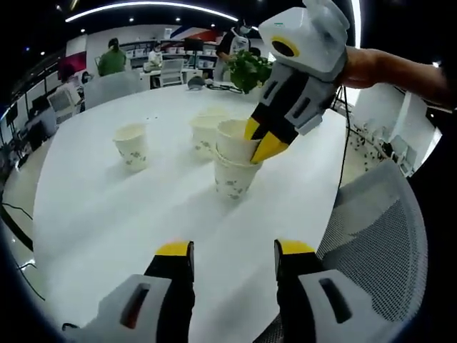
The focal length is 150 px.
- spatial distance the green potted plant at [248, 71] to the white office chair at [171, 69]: 2.61 metres.
